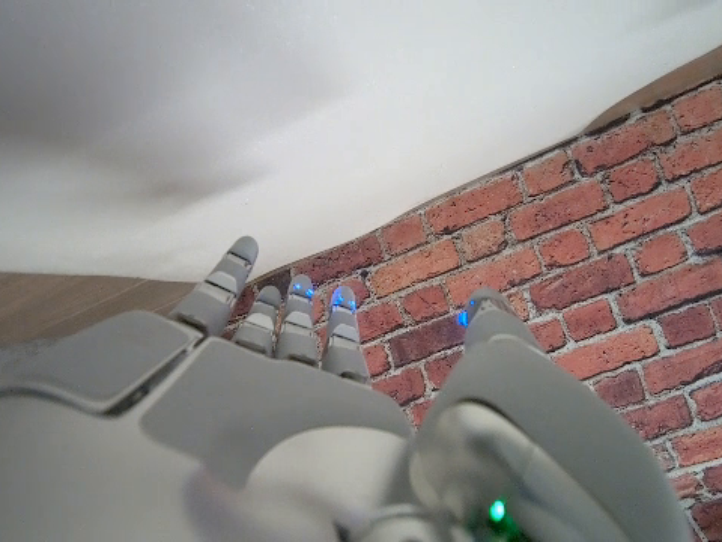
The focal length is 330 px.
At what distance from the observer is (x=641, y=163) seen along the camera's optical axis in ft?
2.267

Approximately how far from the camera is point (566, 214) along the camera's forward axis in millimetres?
693

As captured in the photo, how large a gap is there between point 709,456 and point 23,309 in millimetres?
1092

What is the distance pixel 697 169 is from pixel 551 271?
30.8 cm

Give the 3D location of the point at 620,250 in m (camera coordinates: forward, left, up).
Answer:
(0.687, -0.492, 0.034)

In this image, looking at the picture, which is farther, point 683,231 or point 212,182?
point 683,231

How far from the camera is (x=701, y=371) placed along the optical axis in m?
0.675

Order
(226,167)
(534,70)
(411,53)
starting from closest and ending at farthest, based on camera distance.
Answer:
(411,53), (226,167), (534,70)

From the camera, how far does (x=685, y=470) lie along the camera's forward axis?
2.217 ft

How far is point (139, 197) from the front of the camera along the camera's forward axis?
0.202 m

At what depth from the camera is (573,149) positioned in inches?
27.46

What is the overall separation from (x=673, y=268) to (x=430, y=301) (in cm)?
44.5

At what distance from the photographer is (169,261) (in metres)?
0.329

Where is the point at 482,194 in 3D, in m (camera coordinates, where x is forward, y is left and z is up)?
(0.703, -0.240, 0.140)

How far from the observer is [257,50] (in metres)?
0.143

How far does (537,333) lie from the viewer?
690 mm

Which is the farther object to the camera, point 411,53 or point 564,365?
point 564,365

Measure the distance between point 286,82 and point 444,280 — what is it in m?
0.584

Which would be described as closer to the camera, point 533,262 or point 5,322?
point 5,322

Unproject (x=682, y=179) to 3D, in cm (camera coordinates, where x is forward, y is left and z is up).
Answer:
(68.8, -59.7, 15.6)

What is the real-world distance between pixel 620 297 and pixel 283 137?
729mm

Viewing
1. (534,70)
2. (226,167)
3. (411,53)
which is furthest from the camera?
(534,70)

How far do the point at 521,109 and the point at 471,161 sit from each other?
11.6cm
